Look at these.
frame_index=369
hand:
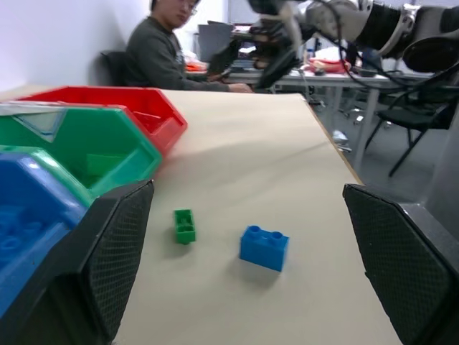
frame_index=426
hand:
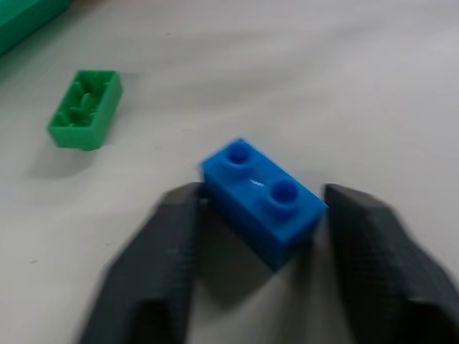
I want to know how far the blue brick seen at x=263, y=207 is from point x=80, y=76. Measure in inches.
Around 3.7 inches

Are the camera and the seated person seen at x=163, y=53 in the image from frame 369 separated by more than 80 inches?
Nope

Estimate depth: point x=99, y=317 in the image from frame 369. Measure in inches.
Around 2.4 inches

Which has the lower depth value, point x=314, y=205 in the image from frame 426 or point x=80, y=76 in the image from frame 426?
Point x=314, y=205 in the image from frame 426

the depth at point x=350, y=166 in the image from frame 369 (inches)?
Around 14.1 inches

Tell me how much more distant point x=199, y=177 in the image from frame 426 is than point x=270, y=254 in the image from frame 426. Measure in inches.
Around 1.0 inches

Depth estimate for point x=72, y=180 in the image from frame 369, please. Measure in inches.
Around 7.1 inches

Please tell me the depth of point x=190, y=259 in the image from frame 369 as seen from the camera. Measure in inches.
Around 8.2 inches

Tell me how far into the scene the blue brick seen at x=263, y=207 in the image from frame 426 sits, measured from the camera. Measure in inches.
Around 3.6 inches

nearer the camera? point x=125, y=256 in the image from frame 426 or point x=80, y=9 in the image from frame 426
Point x=125, y=256 in the image from frame 426

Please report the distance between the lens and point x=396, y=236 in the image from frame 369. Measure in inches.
Around 2.8 inches

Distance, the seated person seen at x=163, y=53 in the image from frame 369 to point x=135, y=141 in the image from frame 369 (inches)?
Around 38.5 inches

